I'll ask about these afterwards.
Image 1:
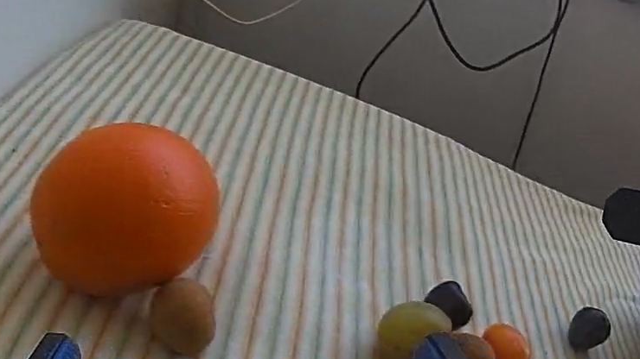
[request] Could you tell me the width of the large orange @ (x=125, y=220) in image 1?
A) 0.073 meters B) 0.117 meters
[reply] A
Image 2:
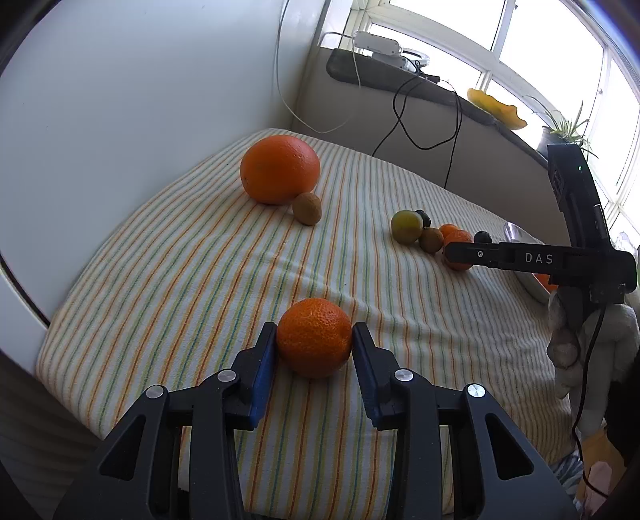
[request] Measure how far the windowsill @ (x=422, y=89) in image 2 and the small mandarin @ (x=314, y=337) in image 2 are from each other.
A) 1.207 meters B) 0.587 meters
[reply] B
